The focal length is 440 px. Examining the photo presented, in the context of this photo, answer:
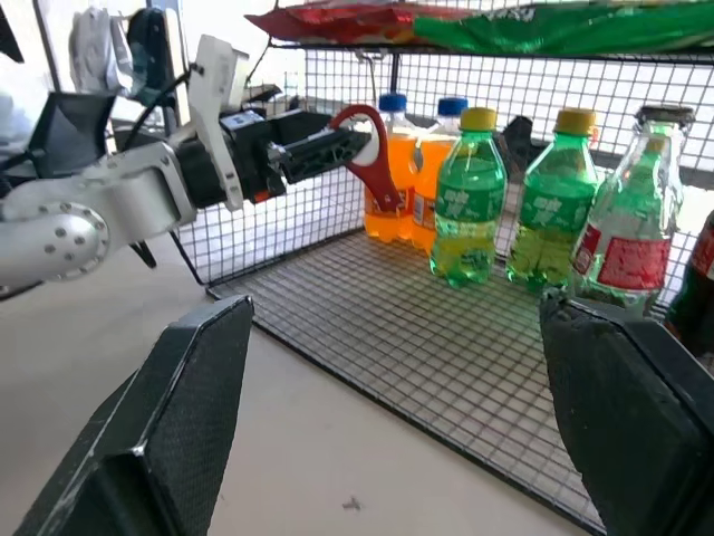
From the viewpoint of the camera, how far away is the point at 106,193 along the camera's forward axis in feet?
0.91

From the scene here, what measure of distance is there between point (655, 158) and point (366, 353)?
0.22 m

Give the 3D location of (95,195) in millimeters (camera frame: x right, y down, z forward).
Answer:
(-162, -45, 277)

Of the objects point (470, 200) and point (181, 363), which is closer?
point (181, 363)

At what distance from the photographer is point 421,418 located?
0.26m

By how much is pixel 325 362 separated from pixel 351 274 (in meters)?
0.14

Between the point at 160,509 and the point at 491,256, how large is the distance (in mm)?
376

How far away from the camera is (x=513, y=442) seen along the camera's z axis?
25.0cm

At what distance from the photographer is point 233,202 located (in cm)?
31.4

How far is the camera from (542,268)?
386mm

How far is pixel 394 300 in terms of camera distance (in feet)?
1.27

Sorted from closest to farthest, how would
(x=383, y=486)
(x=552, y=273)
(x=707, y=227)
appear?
1. (x=383, y=486)
2. (x=707, y=227)
3. (x=552, y=273)

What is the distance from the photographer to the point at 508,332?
34.4cm

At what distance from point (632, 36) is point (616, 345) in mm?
182

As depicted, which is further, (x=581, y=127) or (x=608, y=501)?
(x=581, y=127)

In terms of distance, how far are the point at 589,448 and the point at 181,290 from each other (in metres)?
0.38

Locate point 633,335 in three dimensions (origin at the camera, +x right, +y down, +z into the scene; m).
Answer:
(0.046, 0.011, 0.072)

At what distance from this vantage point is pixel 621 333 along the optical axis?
73 millimetres

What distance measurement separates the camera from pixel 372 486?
0.741ft

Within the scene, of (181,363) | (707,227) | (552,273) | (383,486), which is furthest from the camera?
(552,273)

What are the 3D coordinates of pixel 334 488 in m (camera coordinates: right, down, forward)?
(-0.009, 0.113, 0.224)

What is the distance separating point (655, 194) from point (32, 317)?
460 mm

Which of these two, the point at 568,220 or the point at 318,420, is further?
the point at 568,220
